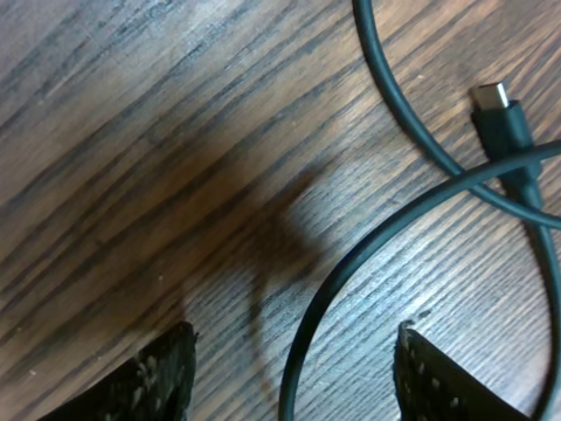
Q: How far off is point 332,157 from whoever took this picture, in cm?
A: 10.2 centimeters
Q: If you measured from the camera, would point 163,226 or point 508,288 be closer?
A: point 163,226
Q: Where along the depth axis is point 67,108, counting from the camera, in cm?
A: 8.9 centimeters
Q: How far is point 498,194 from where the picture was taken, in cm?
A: 10.7 centimeters
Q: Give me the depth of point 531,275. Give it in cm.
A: 12.3 centimeters
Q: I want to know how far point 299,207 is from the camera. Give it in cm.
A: 10.4 centimeters
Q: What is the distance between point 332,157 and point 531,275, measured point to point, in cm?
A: 8.2 centimeters
